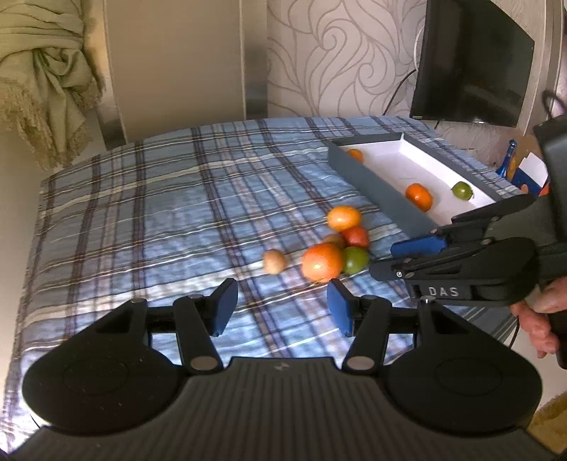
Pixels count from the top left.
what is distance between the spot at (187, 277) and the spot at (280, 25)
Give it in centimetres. 59.8cm or so.
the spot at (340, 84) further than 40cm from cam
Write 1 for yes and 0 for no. 1
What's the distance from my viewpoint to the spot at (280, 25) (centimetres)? It's about 50.9cm away.
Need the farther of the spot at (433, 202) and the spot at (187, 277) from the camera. Farther: the spot at (433, 202)
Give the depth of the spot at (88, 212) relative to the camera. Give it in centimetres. About 32.4cm from the camera.
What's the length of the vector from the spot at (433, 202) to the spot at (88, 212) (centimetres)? Roughly 51.8cm.
